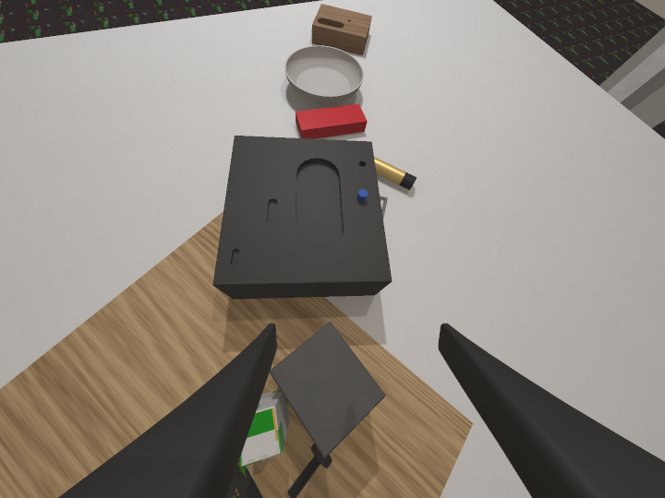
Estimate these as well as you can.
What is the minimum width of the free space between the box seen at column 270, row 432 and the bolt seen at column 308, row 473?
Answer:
0.03 metres
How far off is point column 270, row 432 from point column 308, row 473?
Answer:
0.09 metres
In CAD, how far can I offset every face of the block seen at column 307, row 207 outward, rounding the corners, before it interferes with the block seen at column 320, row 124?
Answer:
0.06 metres
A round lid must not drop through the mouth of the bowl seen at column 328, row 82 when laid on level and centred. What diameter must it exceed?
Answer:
0.11 metres
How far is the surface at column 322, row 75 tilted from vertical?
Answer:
90 degrees
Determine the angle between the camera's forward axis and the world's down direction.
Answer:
23 degrees
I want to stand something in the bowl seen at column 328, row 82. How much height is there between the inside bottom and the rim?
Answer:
0.02 metres
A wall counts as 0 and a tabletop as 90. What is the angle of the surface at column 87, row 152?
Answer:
90 degrees
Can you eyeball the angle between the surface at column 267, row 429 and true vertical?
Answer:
90 degrees
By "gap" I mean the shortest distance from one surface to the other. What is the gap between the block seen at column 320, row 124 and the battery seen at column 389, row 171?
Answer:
0.06 metres
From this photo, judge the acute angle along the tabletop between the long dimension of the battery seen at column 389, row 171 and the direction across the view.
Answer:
28 degrees
